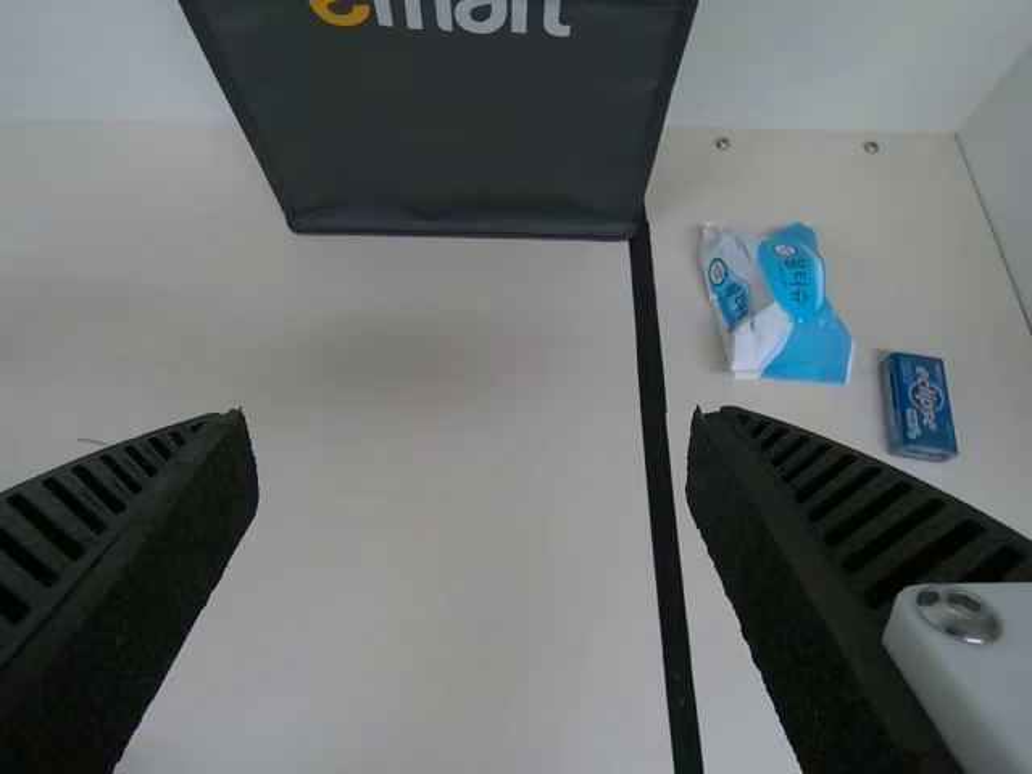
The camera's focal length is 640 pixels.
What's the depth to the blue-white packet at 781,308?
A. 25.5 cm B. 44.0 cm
B
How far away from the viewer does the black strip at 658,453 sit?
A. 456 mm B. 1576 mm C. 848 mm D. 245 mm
A
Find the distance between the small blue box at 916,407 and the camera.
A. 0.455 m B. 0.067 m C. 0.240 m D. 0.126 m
A
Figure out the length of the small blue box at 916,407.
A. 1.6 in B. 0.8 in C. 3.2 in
C
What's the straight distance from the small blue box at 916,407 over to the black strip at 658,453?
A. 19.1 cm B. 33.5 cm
A
